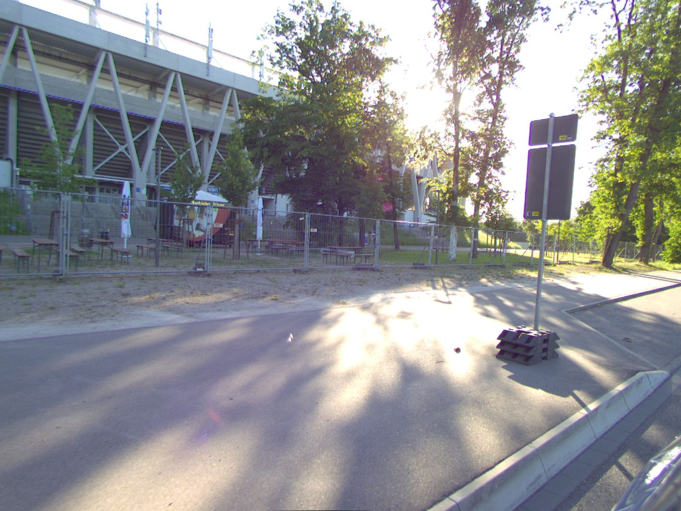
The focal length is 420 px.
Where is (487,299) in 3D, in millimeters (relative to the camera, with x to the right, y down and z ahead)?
(3594, 1031, 10551)

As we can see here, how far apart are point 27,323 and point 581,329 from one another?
8715 millimetres

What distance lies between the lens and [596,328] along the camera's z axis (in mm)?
7812

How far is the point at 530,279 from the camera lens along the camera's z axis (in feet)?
52.2

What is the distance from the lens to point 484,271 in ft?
58.8

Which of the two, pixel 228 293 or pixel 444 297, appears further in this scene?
pixel 444 297

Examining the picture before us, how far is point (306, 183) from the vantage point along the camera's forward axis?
1168 inches

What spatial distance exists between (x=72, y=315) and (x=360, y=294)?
581 centimetres

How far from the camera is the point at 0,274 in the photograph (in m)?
10.1

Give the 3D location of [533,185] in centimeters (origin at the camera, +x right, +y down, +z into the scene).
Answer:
(250, -88, 559)

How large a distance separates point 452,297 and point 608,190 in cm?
2453

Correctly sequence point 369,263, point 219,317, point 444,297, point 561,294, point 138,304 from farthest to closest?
1. point 369,263
2. point 561,294
3. point 444,297
4. point 138,304
5. point 219,317

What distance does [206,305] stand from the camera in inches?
299

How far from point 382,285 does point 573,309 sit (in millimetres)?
4641

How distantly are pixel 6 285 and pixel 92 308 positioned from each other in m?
3.26

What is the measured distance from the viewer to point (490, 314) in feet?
27.6

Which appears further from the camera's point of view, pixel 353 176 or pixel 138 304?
pixel 353 176

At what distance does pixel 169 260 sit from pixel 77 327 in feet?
36.3

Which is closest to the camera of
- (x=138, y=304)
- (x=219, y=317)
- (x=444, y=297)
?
(x=219, y=317)

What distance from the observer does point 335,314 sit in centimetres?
741

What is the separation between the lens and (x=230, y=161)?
17829 mm

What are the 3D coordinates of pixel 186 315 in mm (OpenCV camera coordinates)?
(-2507, 935, 6792)

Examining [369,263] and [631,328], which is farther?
[369,263]
